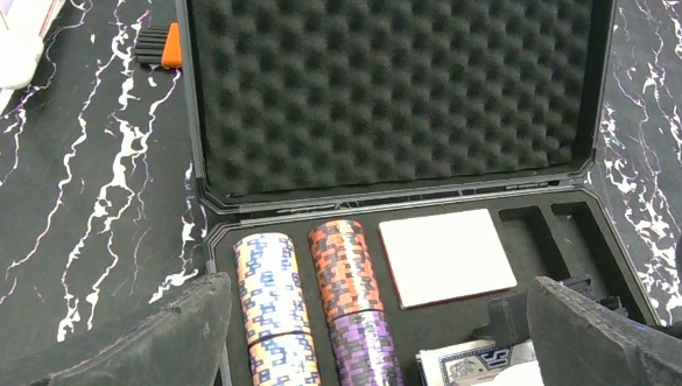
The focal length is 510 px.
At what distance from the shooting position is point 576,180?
43.0 cm

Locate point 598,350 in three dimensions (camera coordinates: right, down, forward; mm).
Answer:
(52, 32, 96)

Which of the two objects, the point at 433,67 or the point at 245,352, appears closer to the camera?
the point at 245,352

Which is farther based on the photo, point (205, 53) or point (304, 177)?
point (304, 177)

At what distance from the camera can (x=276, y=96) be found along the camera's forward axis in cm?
36.1

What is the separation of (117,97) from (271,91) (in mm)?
168

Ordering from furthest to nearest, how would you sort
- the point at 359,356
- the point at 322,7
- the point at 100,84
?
the point at 100,84
the point at 322,7
the point at 359,356

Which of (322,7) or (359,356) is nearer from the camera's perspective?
(359,356)

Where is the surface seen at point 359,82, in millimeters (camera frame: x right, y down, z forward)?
(15, -81, 377)

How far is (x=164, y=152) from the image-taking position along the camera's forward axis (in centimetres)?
43.0

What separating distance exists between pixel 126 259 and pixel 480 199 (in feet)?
0.894

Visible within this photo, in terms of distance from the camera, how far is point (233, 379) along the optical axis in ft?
0.979

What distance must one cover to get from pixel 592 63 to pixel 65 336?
452 millimetres

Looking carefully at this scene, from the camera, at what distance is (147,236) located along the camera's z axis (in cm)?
39.0

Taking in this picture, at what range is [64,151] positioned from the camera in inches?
16.33

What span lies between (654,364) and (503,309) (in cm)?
15.4

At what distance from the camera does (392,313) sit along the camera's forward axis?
33.5cm

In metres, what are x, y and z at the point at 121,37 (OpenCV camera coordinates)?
(-0.197, -0.140, 0.484)

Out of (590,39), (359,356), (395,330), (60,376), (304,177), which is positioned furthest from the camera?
(590,39)

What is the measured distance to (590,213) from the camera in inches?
16.42

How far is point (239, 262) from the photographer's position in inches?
13.02

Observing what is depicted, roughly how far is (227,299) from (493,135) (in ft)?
1.050

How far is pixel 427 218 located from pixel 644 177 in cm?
30.5
